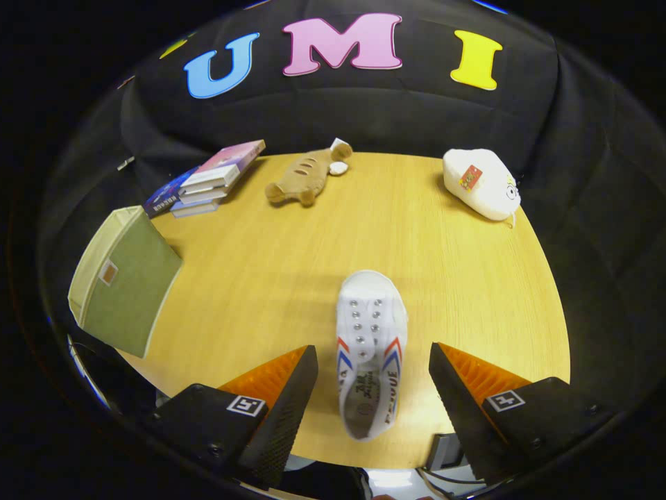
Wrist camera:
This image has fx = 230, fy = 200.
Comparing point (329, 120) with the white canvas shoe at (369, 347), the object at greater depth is point (329, 120).
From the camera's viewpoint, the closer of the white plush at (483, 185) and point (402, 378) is point (402, 378).
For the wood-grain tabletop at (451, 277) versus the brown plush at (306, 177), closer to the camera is the wood-grain tabletop.
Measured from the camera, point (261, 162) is 71.8 centimetres away.
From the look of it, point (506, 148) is 55.8 centimetres from the camera.
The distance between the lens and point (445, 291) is 29.0 centimetres.
